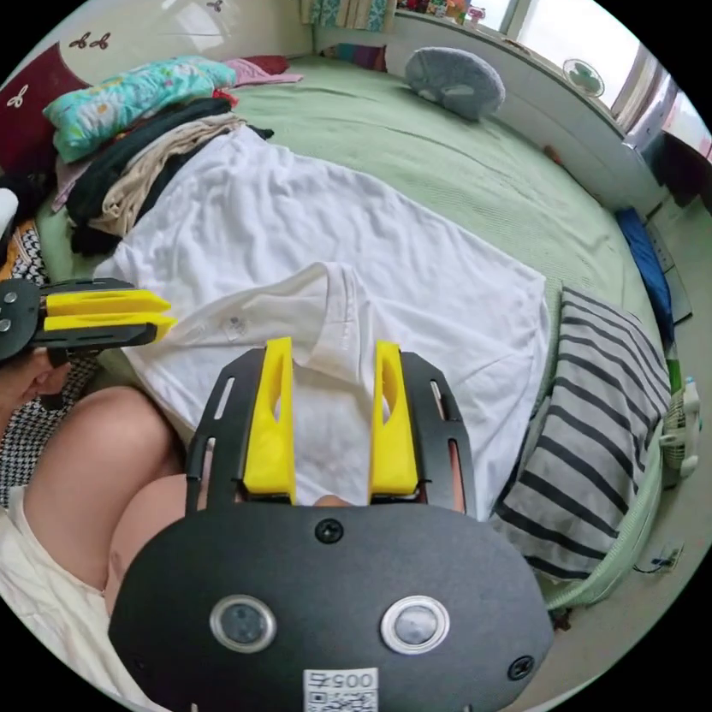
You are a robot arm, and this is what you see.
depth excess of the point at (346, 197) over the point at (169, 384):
9.3 centimetres.
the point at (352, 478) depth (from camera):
19.5 centimetres.
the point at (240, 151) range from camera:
24.0 centimetres.
